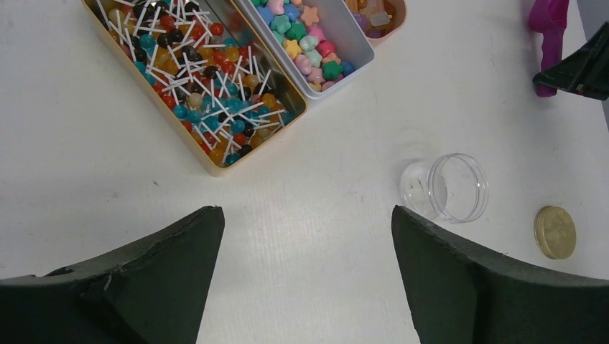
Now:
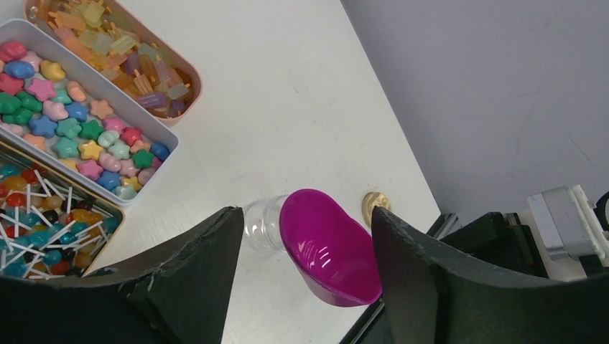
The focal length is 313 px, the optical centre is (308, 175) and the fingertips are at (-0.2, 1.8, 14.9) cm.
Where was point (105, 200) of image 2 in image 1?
[297, 89]
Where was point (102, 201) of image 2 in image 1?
[290, 92]
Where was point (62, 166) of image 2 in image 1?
[278, 47]
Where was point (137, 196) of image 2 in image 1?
[322, 97]
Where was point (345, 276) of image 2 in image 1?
out of view
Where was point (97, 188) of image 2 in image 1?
[296, 74]
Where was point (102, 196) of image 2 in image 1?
[296, 84]
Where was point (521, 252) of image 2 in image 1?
out of view
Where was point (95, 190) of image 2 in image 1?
[293, 77]
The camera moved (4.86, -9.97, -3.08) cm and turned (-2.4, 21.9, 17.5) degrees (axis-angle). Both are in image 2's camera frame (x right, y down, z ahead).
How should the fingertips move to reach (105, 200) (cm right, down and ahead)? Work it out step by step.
Match in image 1: (297, 89)
Lens distortion: small
With the camera's turn undone = (297, 89) rotated by (2.4, -21.9, -17.5) degrees = (138, 92)
Shift in y = 92 - 200 = -108 px
Pixels from centre = 92 - 175 = -83 px
Depth = (focal length · move down - pixels from centre · move ahead) / shift = (313 · (-9.97) - (-83) · (-3.08)) / (-108) = (-3120.61 - 255.64) / (-108) = -3376.25 / (-108) = 31.3 cm
Right of the camera ≈ -20.6 cm
Down from the camera ≈ 2.6 cm
Offset = (right, down, depth) - fingertips = (-20.6, 2.6, 31.3) - (-0.2, 1.8, 14.9) = (-20.4, 0.8, 16.4) cm
Would the fingertips close on that exact spot? no
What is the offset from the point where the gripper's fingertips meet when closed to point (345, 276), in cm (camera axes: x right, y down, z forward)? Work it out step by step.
Match in image 1: out of view, so can't triangulate
Depth by eye ≈ 19.3 cm
Right of the camera = (x - centre x) · depth / focal length = (345 - 308) · 19.3 / 313 = 2.3 cm
Down from the camera = (y - centre y) · depth / focal length = (276 - 175) · 19.3 / 313 = 6.2 cm
Offset = (right, down, depth) - fingertips = (2.3, 6.2, 19.3) - (-0.2, 1.8, 14.9) = (2.5, 4.4, 4.4) cm
Would the fingertips close on that exact spot? no
